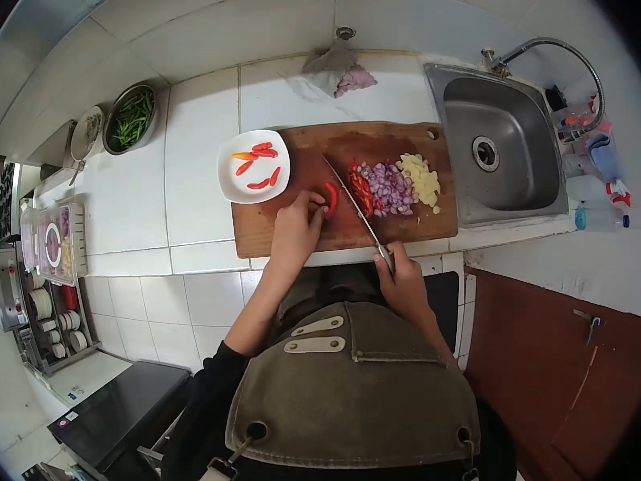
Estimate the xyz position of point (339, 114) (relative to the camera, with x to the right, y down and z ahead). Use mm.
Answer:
(41, -245, 434)

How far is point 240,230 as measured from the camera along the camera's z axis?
41.8 centimetres

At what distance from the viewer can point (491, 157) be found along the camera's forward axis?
0.583 m

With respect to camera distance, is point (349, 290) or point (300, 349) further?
point (349, 290)

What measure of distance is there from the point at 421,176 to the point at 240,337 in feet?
1.298

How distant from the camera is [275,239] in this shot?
1.173ft

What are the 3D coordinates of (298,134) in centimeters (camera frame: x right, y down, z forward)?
(-3.7, -18.8, 40.6)

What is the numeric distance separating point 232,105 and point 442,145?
17.12 inches

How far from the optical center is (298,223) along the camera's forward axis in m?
0.344

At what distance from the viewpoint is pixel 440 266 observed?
135.7cm

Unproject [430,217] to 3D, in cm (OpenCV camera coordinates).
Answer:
(20.2, -4.1, 41.5)

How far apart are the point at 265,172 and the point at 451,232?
35.6 centimetres

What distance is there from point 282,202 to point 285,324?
210 mm

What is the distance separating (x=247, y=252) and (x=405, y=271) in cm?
26.7

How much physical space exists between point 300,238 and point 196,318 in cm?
137.1

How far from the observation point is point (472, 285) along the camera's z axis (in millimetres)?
1354

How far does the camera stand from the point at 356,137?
0.408 metres

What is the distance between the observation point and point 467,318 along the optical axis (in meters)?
1.380

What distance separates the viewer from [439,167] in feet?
1.361
